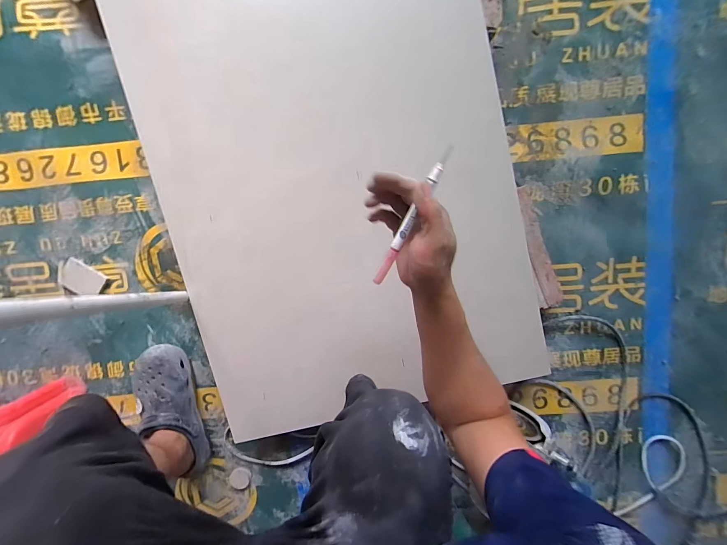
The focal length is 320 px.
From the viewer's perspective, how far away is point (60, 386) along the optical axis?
2.070 ft

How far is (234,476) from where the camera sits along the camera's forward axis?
25.93 inches

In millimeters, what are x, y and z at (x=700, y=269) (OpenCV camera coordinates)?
(633, -7, 599)

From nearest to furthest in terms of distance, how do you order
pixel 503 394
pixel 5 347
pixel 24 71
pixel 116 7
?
pixel 503 394
pixel 116 7
pixel 24 71
pixel 5 347

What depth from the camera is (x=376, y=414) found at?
300 mm

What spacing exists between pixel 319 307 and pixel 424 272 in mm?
317

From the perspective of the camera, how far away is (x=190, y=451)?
0.601 metres

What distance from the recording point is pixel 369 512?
269 millimetres

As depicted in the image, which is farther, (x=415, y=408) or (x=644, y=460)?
(x=644, y=460)

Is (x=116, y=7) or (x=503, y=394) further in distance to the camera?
(x=116, y=7)

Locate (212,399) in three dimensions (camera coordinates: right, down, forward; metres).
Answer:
(-0.308, 0.259, 0.651)

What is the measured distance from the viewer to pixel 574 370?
2.066 ft

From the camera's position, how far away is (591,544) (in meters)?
0.241

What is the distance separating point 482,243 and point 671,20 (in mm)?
467

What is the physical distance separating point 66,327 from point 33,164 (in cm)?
31.6

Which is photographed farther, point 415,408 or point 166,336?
point 166,336

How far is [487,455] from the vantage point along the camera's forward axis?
1.167 ft

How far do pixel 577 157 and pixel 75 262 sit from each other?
957 mm

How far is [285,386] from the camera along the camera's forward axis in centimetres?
60.2

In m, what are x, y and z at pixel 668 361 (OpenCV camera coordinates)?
(0.589, 0.172, 0.615)

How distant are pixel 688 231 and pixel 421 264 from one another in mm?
629

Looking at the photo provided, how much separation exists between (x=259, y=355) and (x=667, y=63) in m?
0.869

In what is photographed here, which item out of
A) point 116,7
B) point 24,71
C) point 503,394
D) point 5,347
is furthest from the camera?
point 5,347
